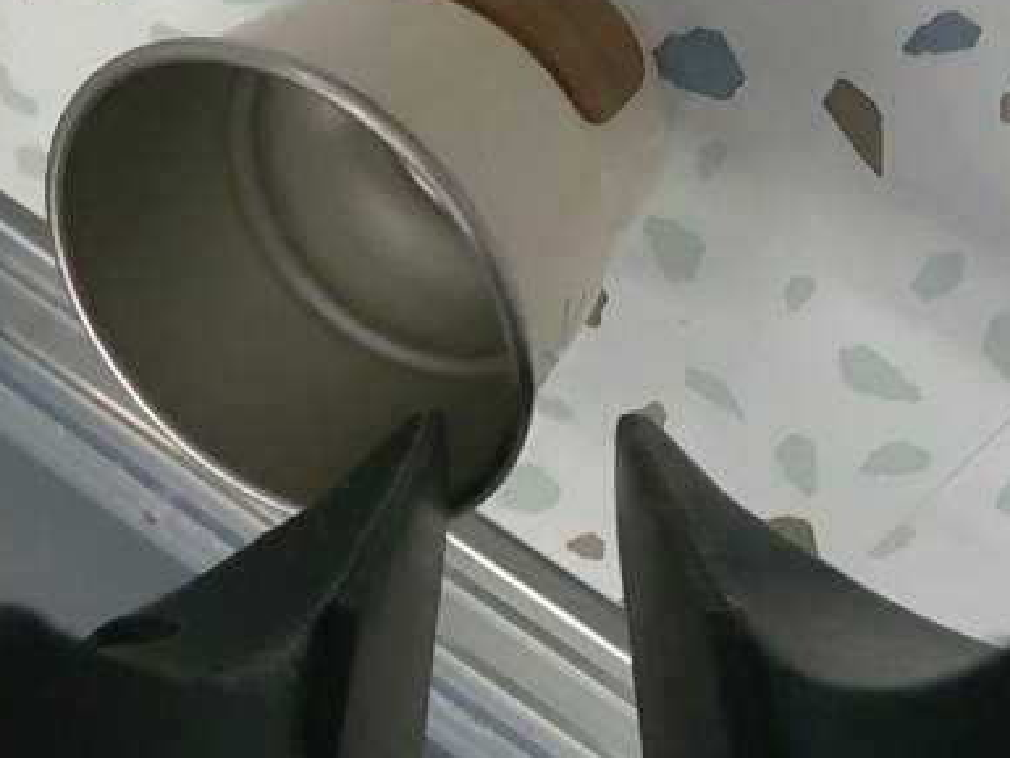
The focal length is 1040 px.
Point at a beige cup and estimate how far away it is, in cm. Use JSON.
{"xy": [339, 219], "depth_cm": 18.9}
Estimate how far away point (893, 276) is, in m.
0.19
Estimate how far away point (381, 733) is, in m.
0.09
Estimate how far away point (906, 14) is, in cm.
16.7
